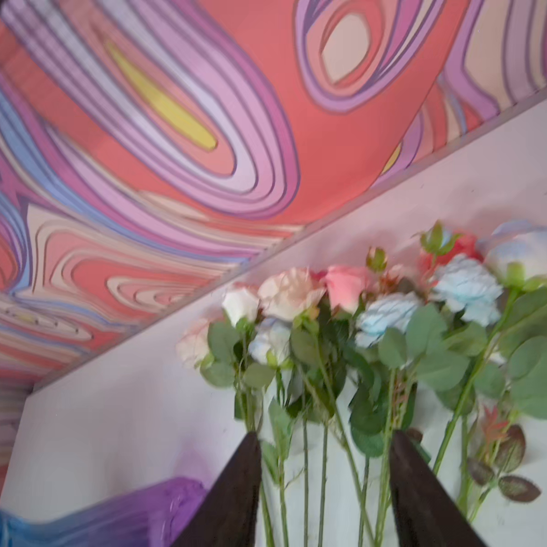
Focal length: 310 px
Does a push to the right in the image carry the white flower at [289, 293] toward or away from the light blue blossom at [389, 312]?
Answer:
Toward
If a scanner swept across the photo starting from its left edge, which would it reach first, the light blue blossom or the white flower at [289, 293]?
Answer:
The white flower
